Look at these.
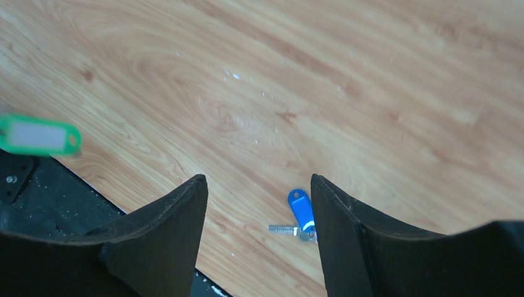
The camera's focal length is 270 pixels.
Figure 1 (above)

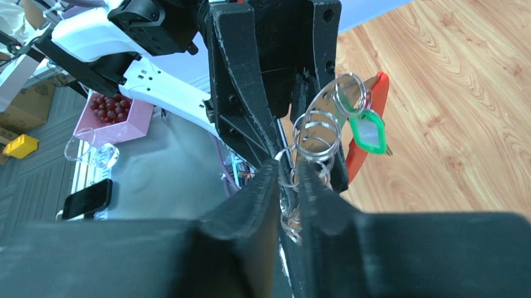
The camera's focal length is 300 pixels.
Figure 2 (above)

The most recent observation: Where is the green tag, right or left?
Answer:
Right
